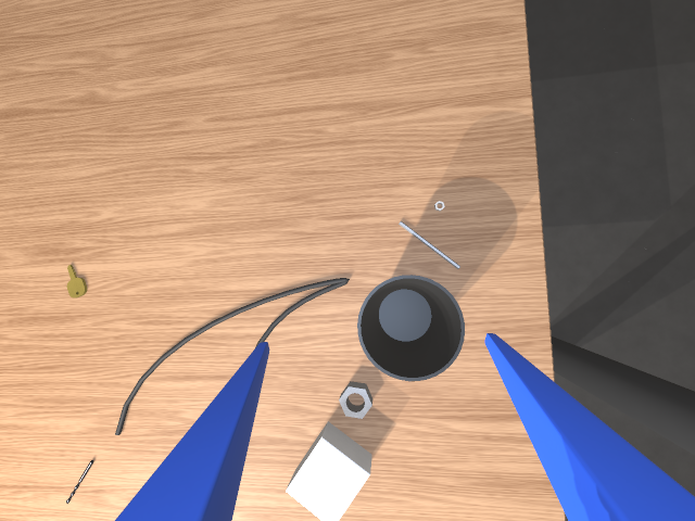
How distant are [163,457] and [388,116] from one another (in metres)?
0.499

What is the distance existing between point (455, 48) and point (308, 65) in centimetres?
17.4

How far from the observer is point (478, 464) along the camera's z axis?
0.324 m

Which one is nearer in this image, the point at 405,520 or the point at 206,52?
the point at 405,520

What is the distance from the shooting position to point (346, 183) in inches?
14.02

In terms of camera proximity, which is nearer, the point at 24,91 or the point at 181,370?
the point at 181,370

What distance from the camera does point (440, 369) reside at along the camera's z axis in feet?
0.839

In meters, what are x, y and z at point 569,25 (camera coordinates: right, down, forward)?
(0.699, -0.740, 0.944)

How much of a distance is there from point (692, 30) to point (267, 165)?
1.371m

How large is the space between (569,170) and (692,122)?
36.2cm

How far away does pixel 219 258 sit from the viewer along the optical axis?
0.374 m

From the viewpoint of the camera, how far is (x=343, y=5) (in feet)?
1.200

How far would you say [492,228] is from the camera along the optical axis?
33.2cm

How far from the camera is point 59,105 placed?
1.359 feet

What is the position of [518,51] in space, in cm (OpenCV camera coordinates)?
(19.2, -23.5, 33.7)

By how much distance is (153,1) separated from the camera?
401mm

